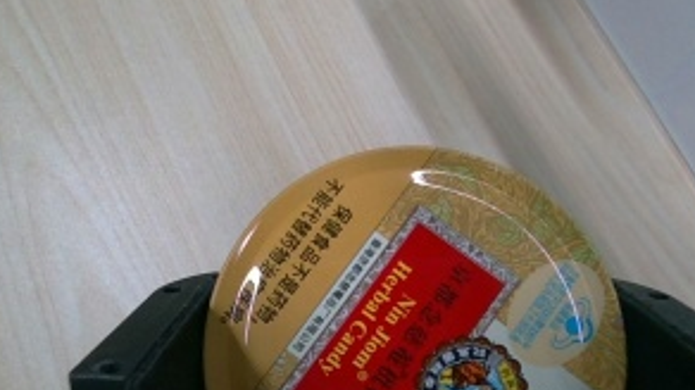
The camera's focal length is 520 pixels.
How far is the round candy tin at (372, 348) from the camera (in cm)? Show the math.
Physical size ≈ 6.0 cm
Endpoints: (205, 348), (624, 348)
Apparent size = 624 − 205 = 419 px
Depth = focal length × physical size ÷ apparent size = 520 × 6.0 ÷ 419 = 7.4 cm
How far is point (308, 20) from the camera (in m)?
0.16
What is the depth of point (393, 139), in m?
0.15
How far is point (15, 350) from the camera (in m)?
0.14
